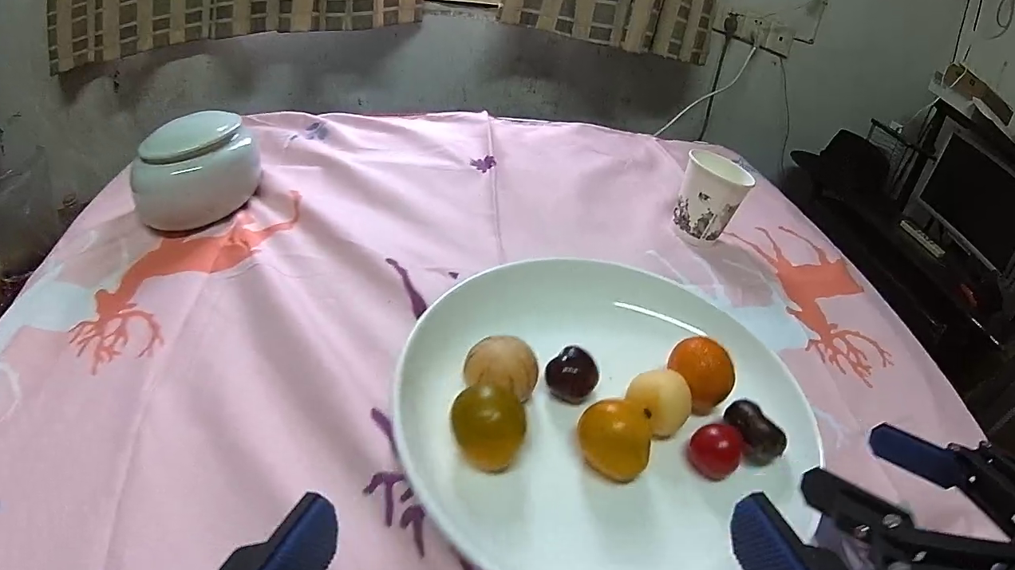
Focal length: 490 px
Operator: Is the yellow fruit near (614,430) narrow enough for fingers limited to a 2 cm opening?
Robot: No
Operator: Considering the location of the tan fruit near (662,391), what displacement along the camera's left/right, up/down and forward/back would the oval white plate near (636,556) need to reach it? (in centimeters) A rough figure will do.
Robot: Right: 2 cm, up: 8 cm and forward: 4 cm
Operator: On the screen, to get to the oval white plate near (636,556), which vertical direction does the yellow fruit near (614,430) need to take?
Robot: Down
